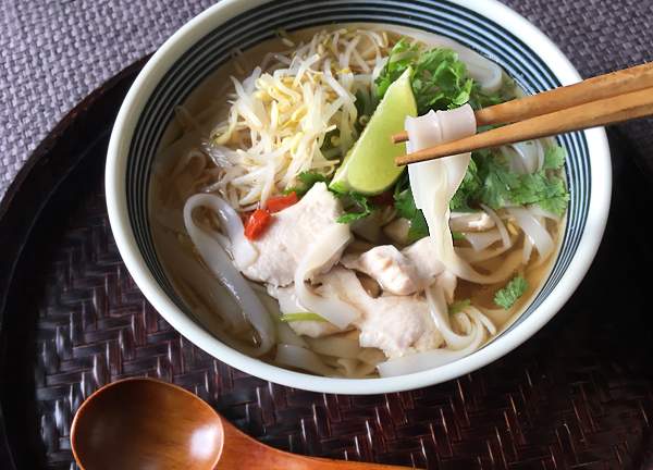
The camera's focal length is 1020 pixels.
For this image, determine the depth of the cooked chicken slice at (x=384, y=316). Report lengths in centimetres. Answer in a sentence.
It's about 37.9 centimetres away.
